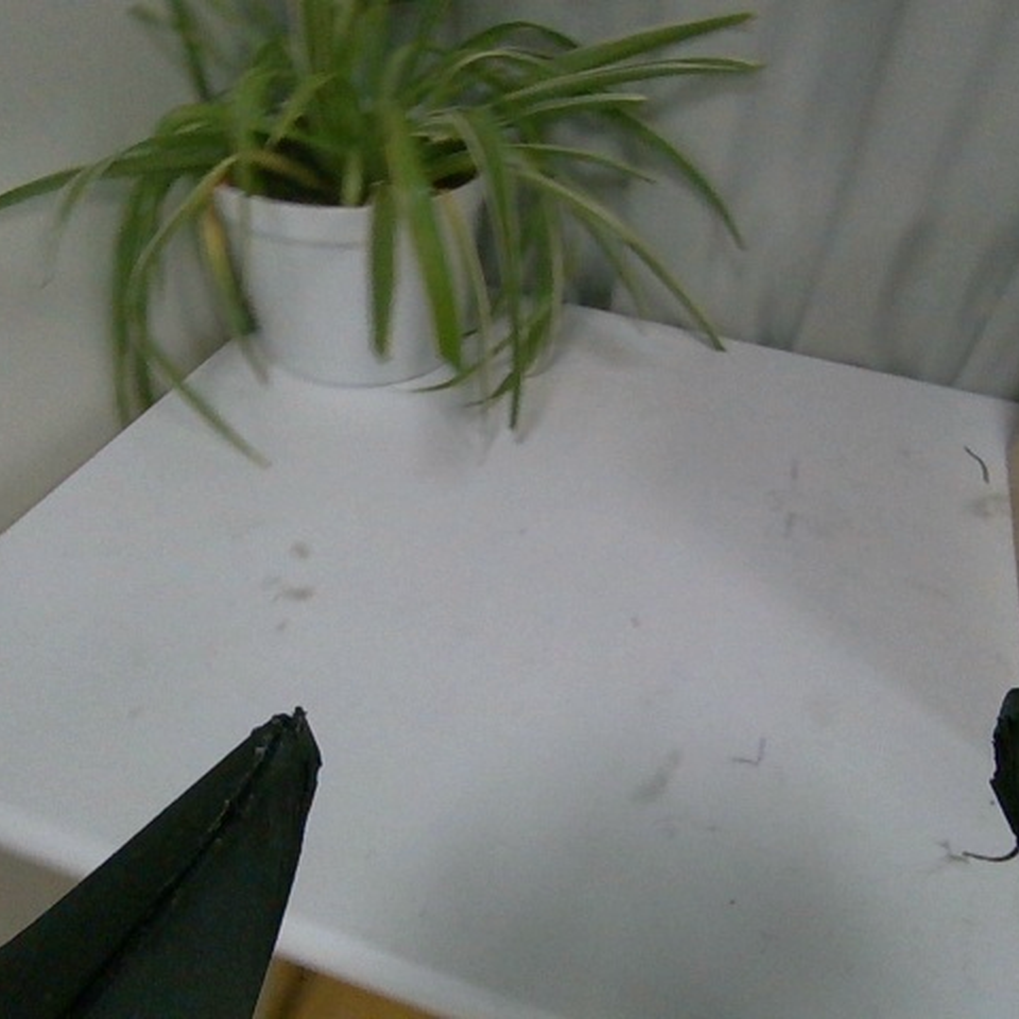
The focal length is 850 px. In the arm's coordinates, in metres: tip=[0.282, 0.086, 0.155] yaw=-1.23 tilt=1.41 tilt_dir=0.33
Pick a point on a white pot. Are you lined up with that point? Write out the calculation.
White pot: at (306, 260)
Going straight down, the gripper lands: below the image
Offset right in the image ≈ -0.135 m
Offset up in the image ≈ 0.384 m
Image right, in the arm's axes = (cos(yaw), sin(yaw)) = (cos(-1.23), sin(-1.23)) = (0.334, -0.942)
Image up, in the arm's axes = (-sin(yaw), cos(yaw)) = (0.942, 0.334)
Move = offset right · image right + offset up · image up = -0.135 · (0.334, -0.942) + 0.384 · (0.942, 0.334) = (0.317, 0.255) m
Goal = tip + move = (0.282, 0.086) + (0.317, 0.255) = (0.599, 0.341) m
Length of the move = √(0.317² + 0.255²) = 0.407 m
Lined up (within 0.02 m)? 0.407 ≥ 0.02, so no
